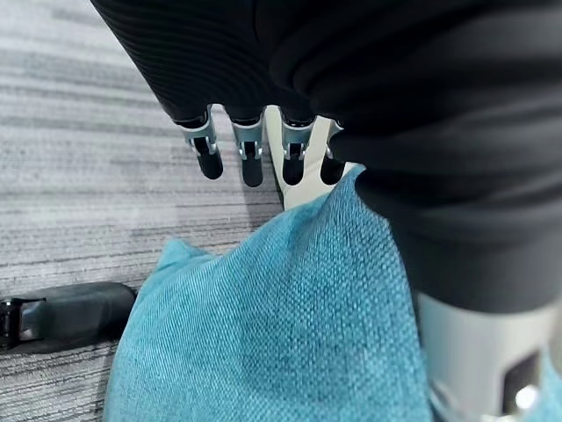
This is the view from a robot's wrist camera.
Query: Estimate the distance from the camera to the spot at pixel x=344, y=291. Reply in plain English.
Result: Somewhere near 8.9 cm.
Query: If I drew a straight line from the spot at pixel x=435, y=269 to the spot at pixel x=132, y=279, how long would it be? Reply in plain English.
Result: I'd say 48.4 cm.
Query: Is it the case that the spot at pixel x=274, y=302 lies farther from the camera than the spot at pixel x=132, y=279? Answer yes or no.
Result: No.
